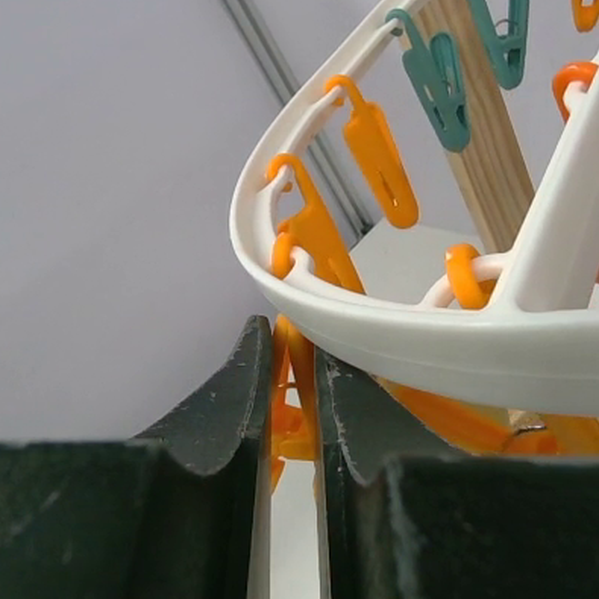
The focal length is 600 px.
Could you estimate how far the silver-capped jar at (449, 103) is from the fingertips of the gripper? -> No silver-capped jar in view.
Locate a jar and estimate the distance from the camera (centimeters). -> Can't see any jar.
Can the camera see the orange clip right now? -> Yep.
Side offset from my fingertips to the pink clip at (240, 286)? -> Not in view.
